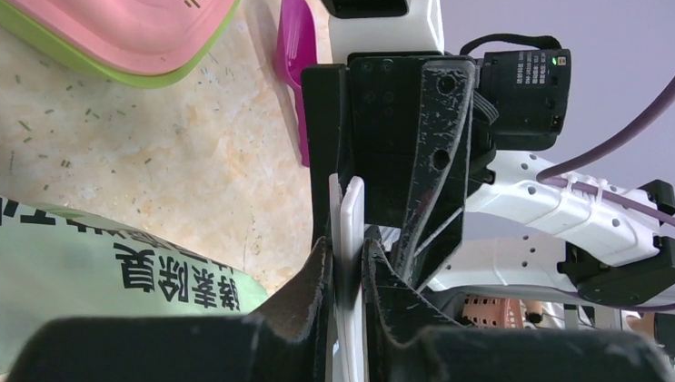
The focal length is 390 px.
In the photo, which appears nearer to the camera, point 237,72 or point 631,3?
point 237,72

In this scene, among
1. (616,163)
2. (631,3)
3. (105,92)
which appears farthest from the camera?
(616,163)

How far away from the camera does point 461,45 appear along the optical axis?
74.1 cm

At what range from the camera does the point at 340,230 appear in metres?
0.128

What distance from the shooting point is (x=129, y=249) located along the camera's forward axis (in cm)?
18.1

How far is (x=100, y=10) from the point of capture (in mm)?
250

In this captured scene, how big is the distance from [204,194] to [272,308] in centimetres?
37.7

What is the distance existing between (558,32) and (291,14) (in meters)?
0.461

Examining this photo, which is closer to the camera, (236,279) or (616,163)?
(236,279)

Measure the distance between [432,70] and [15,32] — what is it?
30.2 cm

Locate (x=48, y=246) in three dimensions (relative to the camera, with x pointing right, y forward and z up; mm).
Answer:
(-111, 152, -21)

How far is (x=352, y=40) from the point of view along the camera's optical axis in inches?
7.93

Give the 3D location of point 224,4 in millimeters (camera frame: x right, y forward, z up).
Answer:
(-99, 349, 164)

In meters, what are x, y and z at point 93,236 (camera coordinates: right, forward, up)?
(-0.104, 0.169, -0.019)

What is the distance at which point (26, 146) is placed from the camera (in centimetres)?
30.5

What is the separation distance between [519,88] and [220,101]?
33.4cm

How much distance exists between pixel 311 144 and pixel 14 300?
13.0 centimetres

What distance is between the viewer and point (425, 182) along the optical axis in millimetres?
179

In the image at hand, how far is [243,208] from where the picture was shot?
483 millimetres

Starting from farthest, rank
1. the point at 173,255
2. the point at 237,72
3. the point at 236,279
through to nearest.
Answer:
the point at 237,72
the point at 236,279
the point at 173,255

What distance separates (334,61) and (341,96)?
3.4 centimetres

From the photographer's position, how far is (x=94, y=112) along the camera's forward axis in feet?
1.138

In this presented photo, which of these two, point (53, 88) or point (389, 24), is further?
point (53, 88)
